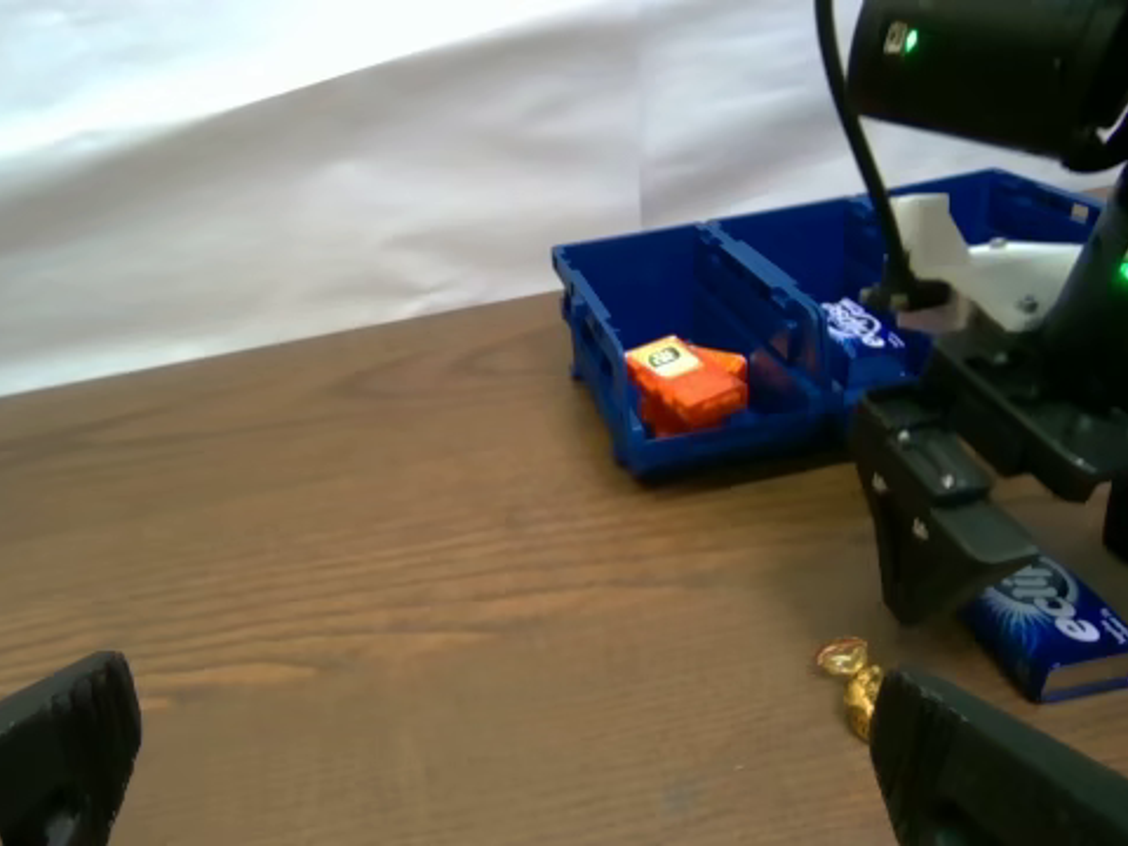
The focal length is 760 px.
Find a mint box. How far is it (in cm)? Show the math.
Pixel: (1051, 628)
Opposite edges: (1012, 686), (1096, 597)
Size in pixels = sqrt((1096 - 1012)^2 + (686 - 597)^2) = 122 px
Real size ≈ 4.4 cm
Distance from the camera = focal length * real size / size in pixels = 760 * 4.4 / 122 = 27.4 cm
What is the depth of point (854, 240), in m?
0.48
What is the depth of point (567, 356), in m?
0.53
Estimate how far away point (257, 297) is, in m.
0.60
